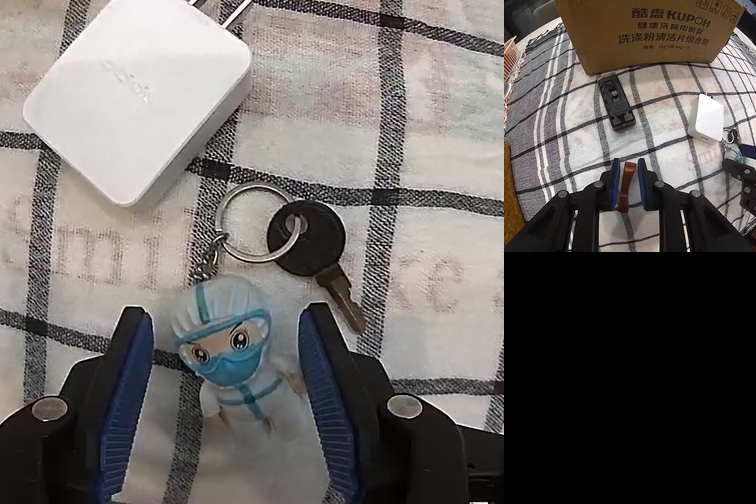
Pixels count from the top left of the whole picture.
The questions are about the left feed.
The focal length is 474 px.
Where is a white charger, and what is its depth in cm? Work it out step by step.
Pixel: (140, 99)
Edge pixels: (74, 169), (205, 15)
Size in the image = √((205 - 74)² + (169 - 15)²) = 202 px
Real size ≈ 5.3 cm
Distance = focal length × real size / size in the image = 474 × 5.3 / 202 = 12.4 cm
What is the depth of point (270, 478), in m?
0.130
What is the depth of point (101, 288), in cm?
13.7
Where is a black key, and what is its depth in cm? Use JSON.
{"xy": [313, 246], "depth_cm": 12.8}
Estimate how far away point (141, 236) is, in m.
0.138
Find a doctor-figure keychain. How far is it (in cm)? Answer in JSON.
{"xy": [241, 369], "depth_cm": 10.7}
